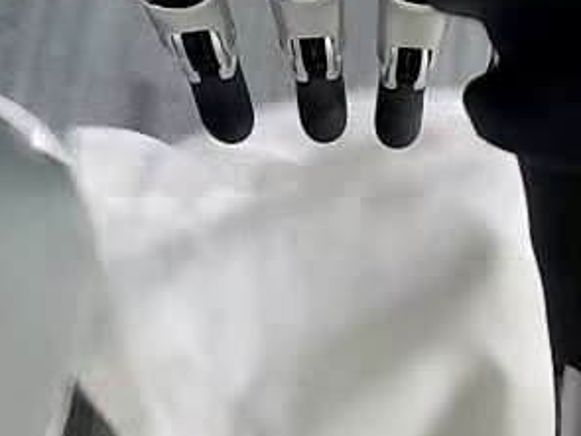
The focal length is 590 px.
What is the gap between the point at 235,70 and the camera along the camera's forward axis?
164 mm

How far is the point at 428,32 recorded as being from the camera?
143 millimetres

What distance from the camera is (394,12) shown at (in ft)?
0.46

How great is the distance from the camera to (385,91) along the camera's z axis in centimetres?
16.9

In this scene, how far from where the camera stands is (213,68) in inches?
6.21

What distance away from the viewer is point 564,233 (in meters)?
0.06

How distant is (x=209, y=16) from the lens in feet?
0.47

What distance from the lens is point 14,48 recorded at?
60.4 cm
